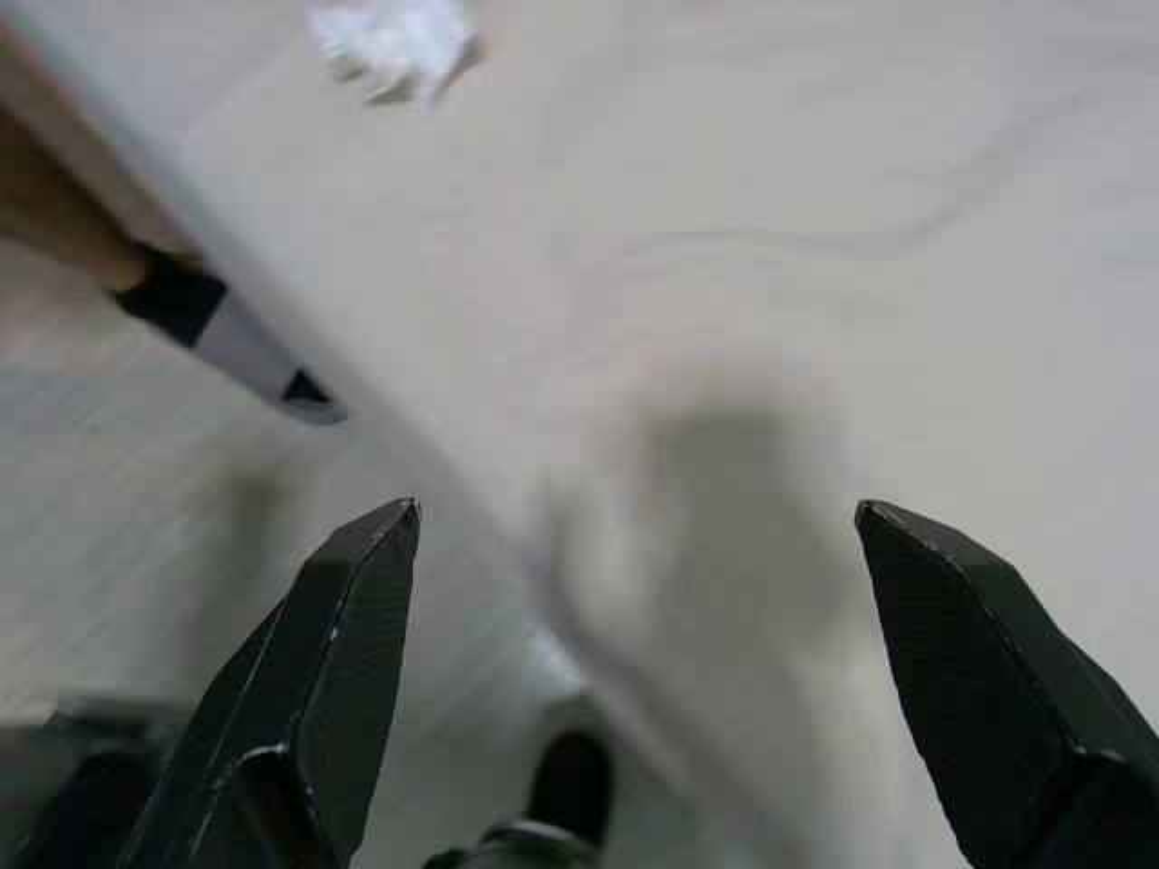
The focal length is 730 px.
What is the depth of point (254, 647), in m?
0.074
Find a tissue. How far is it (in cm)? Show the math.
Position in the image: (395, 40)
Endpoints: (321, 53), (475, 53)
Span in the image = 475 − 321 = 154 px
Real span ≈ 6.5 cm
Distance from the camera = focal length × real span ÷ span in the image = 730 × 6.5 ÷ 154 = 30.8 cm
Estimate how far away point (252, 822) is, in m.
0.065
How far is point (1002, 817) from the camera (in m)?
0.074
